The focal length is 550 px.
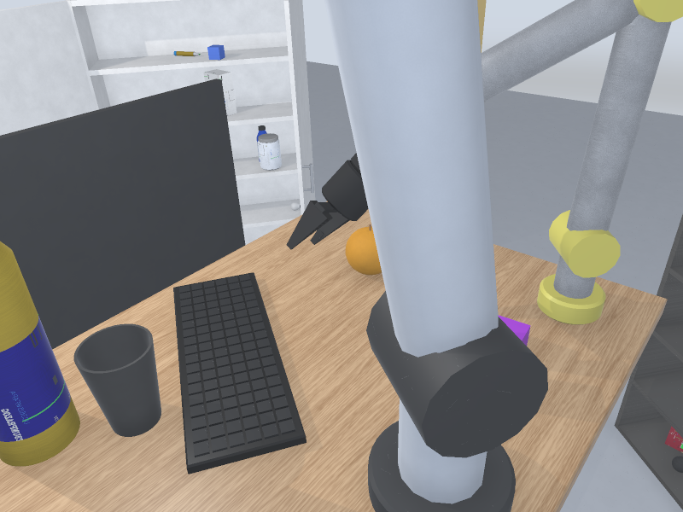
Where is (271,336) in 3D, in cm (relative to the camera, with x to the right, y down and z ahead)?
(-9.7, 11.2, 75.5)

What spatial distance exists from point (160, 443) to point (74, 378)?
182mm

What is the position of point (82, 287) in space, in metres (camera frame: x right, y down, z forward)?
(-0.556, 0.067, 1.171)

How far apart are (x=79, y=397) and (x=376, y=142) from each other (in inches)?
22.11

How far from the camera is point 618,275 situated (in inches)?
91.98

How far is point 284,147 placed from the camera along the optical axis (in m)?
2.40

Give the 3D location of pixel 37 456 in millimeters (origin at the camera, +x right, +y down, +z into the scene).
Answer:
(-333, 219, 598)

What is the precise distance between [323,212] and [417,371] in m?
0.30

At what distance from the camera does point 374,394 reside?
0.67m

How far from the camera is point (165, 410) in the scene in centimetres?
66.3

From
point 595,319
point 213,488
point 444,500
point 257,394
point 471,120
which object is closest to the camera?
point 471,120

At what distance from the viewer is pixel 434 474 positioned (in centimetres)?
48.8

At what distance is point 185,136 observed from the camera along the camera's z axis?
1257 millimetres

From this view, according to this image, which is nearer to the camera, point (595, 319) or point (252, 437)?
point (252, 437)

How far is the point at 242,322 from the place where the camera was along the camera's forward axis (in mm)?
781

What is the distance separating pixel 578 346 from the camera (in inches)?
29.01

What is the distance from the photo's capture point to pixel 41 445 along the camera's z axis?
595mm

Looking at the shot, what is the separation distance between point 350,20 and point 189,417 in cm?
50.0

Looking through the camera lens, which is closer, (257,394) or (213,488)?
(213,488)

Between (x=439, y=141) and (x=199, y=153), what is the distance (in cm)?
107.8

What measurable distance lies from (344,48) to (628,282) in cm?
233.4

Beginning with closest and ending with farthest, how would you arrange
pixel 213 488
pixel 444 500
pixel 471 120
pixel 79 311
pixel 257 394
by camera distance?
pixel 471 120, pixel 444 500, pixel 213 488, pixel 257 394, pixel 79 311
